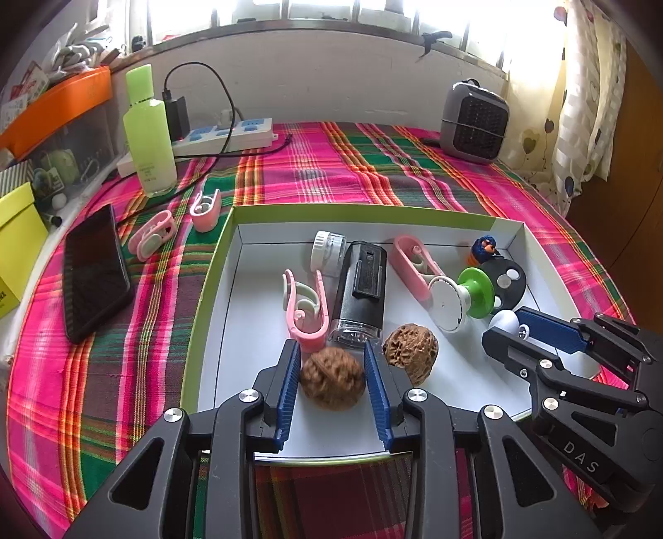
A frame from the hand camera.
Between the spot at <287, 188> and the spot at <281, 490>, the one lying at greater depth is the spot at <287, 188>.
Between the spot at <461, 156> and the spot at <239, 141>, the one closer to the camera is the spot at <239, 141>.
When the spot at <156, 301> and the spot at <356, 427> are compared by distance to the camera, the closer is the spot at <356, 427>.
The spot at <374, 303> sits 13.2 cm from the camera.
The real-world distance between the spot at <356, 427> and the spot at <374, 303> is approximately 6.5 cm.
